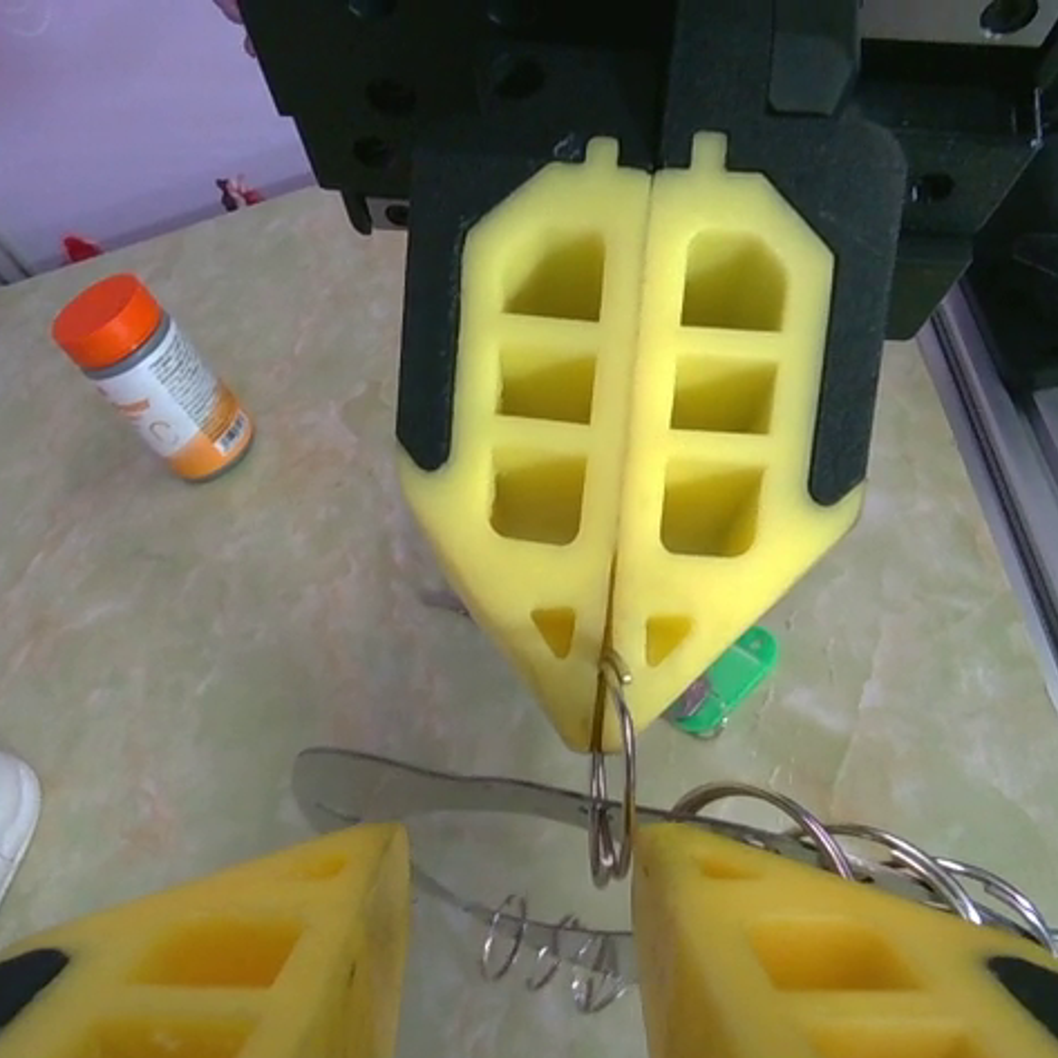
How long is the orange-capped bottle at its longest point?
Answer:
Approx. 11.5 cm
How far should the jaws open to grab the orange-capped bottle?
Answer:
Approx. 5.0 cm
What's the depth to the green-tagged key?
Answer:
Approx. 31.2 cm
